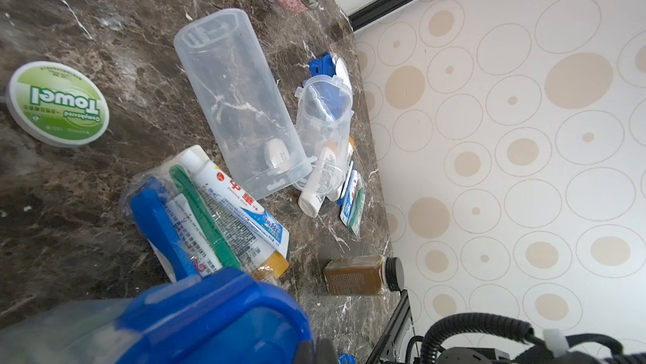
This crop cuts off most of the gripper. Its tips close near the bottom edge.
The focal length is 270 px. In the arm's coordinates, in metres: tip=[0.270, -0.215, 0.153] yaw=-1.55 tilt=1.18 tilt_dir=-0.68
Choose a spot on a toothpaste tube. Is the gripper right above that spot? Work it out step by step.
Toothpaste tube: pixel (208, 177)
Where the gripper would land: (112, 329)
Offset right in the image ≈ 0.021 m
Offset up in the image ≈ 0.093 m
Image right, in the arm's axes = (cos(yaw), sin(yaw)) = (cos(-1.55), sin(-1.55)) = (0.021, -1.000)
Image up, in the arm's axes = (-sin(yaw), cos(yaw)) = (1.000, 0.021)
Move = offset right × image right + offset up × image up = 0.021 × (0.021, -1.000) + 0.093 × (1.000, 0.021) = (0.093, -0.019) m
Target = tip + move = (0.270, -0.215) + (0.093, -0.019) = (0.363, -0.234) m
Distance to move = √(0.093² + (-0.019)²) = 0.095 m
Lined up (within 0.02 m)? 0.095 ≥ 0.02, so no
